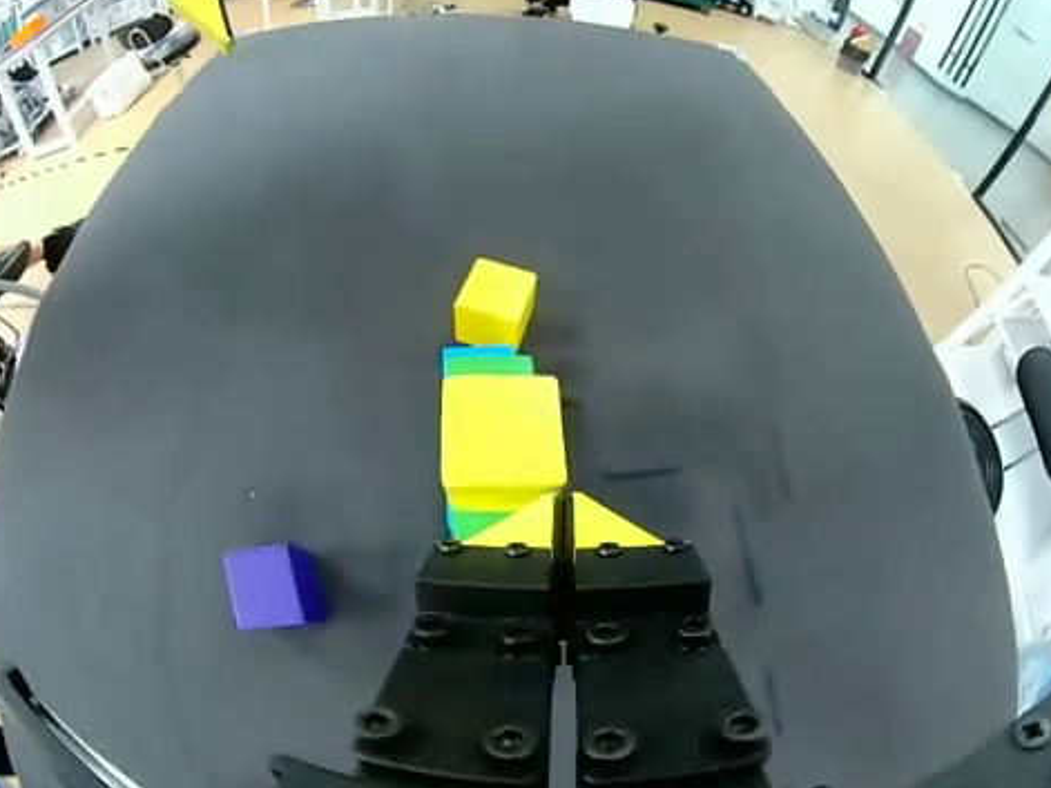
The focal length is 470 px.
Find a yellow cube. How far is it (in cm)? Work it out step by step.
Pixel: (494, 300)
Opposite edges: (457, 296), (530, 317)
Size in pixels = sqrt((530 - 457)^2 + (317 - 296)^2) = 76 px
Real size ≈ 3.4 cm
Distance = focal length * real size / size in pixels = 470 * 3.4 / 76 = 21.0 cm
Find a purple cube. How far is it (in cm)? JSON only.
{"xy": [271, 579], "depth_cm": 12.1}
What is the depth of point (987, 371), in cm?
97.8
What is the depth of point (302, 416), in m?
0.19
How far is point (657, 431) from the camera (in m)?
0.22
